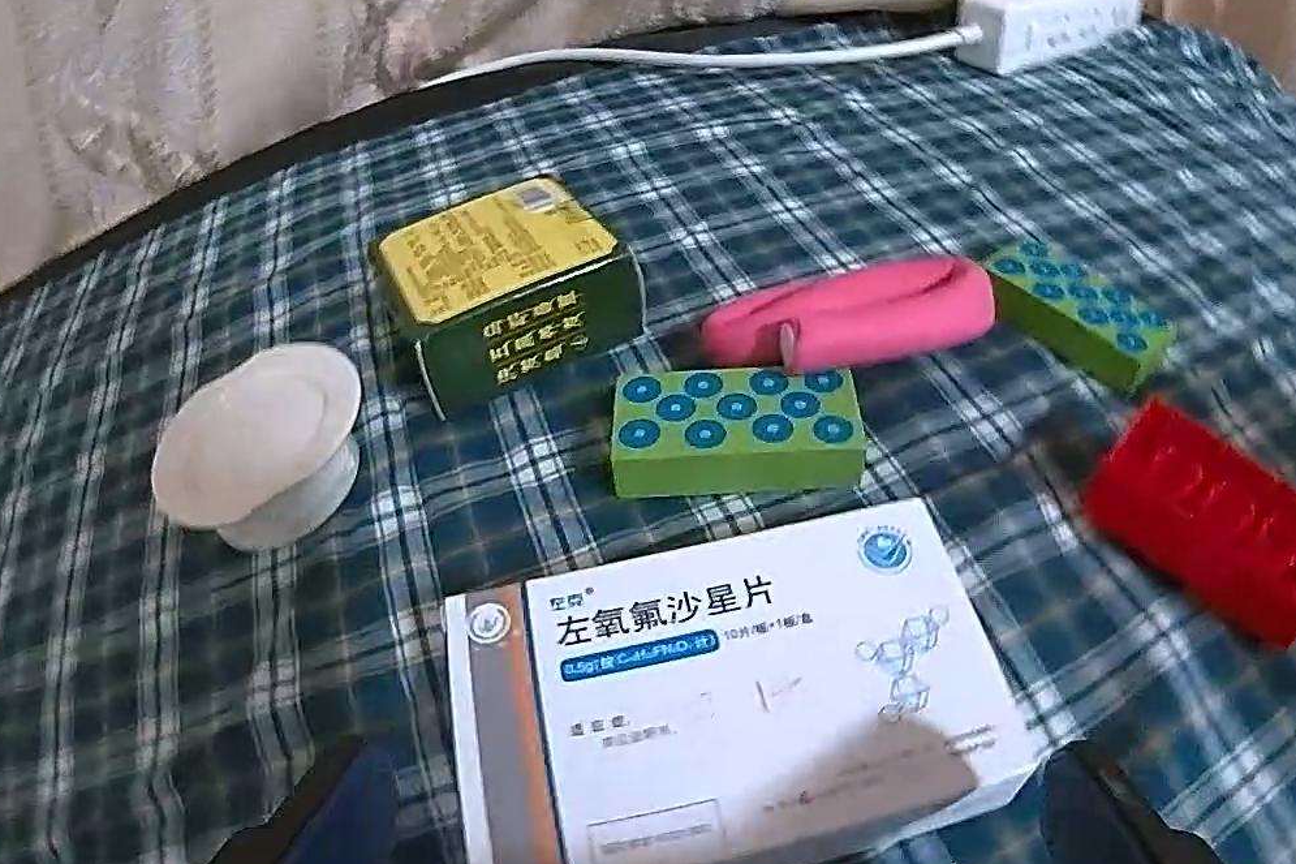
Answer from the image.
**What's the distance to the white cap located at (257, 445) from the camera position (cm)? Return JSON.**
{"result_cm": 18.9}

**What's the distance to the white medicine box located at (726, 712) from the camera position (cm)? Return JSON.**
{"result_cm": 13.8}

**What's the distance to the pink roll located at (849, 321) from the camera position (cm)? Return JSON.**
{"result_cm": 19.4}

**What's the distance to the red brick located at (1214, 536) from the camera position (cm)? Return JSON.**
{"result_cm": 15.7}

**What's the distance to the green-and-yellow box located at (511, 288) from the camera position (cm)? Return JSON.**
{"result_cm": 20.4}

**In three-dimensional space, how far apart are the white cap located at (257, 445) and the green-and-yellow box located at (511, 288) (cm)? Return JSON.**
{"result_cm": 8.1}

